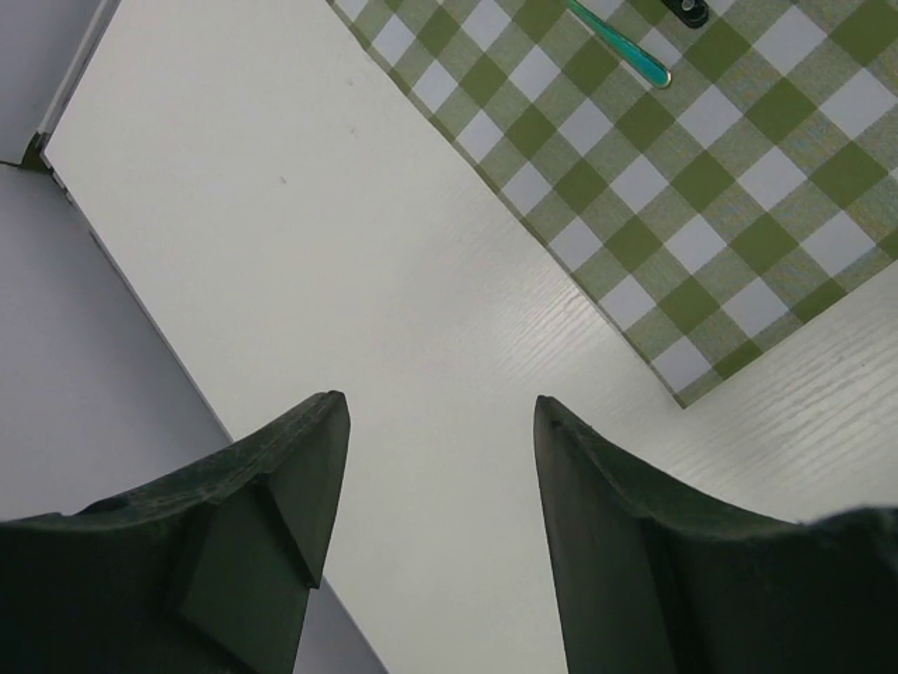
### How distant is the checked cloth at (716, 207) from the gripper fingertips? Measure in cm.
23.6

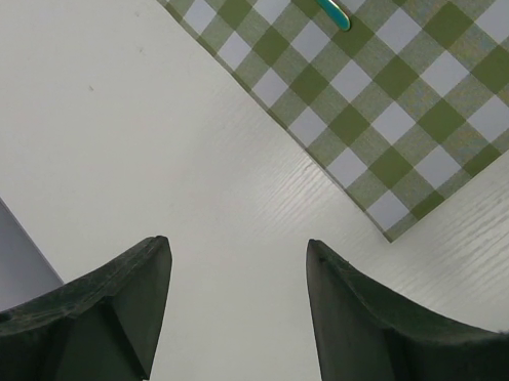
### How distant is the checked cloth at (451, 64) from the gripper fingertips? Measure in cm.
24.3

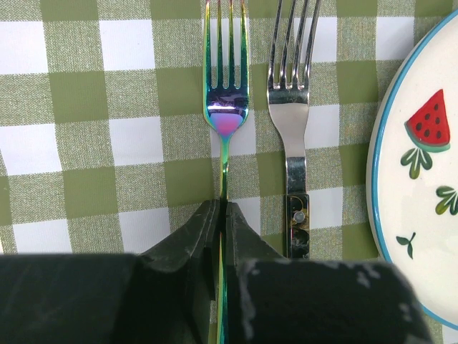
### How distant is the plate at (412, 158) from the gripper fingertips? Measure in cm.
11.4

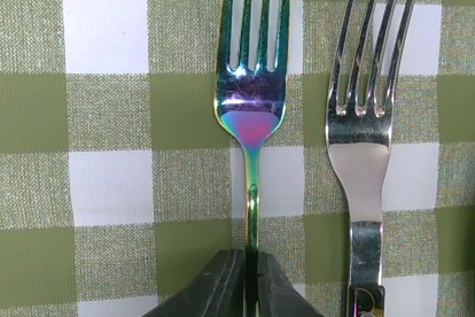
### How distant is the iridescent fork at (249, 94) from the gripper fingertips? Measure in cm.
5.3

